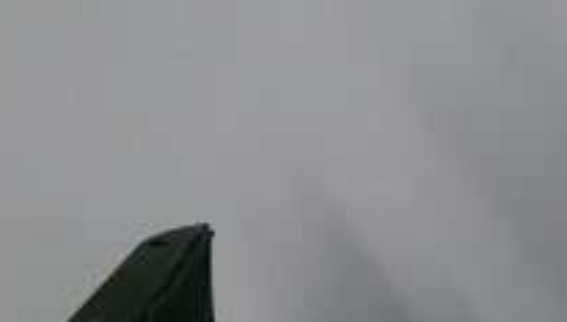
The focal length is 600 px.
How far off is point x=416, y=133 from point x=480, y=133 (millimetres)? My estimate is 16 millimetres.
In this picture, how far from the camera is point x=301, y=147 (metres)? That's 0.162 metres.
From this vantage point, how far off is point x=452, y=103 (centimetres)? Looks like 15.6 centimetres.
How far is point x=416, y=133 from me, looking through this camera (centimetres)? Somewhere near 15.5 centimetres.
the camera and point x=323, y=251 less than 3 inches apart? Nope
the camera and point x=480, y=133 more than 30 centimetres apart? Nope
